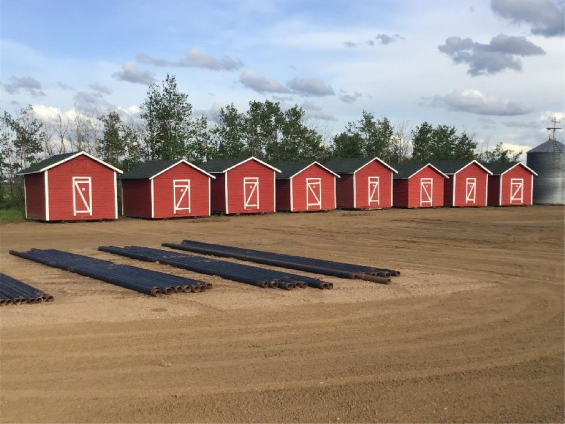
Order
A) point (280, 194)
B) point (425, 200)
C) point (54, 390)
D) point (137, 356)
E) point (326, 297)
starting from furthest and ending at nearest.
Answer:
point (425, 200)
point (280, 194)
point (326, 297)
point (137, 356)
point (54, 390)

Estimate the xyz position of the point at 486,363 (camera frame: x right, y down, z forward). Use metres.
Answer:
(2.25, 1.66, 6.37)

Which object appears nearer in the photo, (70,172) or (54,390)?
(54,390)

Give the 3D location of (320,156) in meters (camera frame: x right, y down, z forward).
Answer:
(3.70, -5.44, 57.09)

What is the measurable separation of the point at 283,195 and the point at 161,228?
39.2ft

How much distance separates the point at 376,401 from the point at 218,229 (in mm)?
19567

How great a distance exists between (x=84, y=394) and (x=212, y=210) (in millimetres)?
28313

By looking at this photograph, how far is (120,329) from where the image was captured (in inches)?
301

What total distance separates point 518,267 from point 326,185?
23.8m

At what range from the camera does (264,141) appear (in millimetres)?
57656

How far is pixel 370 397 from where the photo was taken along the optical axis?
17.4 ft

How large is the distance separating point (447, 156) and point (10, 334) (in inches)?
2496

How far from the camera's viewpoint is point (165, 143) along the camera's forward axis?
46.3m

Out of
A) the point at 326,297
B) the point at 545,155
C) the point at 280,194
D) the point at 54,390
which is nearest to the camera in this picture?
the point at 54,390

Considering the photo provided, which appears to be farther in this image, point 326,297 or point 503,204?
point 503,204

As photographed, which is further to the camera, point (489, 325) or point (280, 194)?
point (280, 194)

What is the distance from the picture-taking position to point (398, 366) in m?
6.22

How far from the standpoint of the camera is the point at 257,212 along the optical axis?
3378 centimetres

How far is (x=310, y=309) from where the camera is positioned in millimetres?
8961

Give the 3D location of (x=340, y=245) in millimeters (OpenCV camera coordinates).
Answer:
(1873, 1071, 18562)

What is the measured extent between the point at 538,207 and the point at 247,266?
4055 cm

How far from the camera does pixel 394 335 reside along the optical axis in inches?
293

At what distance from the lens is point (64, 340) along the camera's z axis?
23.3ft
